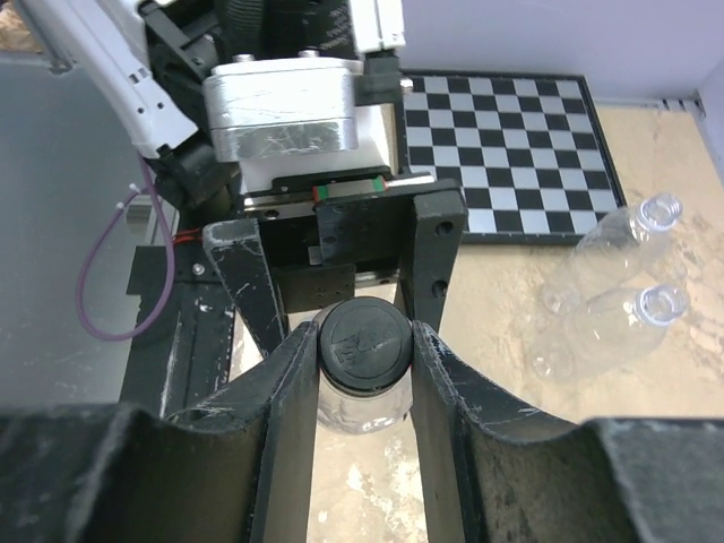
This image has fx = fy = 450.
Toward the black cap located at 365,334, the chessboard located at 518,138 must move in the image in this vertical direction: down.
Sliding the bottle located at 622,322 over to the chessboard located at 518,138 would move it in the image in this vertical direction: up.
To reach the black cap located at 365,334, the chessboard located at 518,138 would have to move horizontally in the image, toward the left.
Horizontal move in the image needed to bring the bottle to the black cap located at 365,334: left.
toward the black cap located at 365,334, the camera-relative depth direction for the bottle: closer
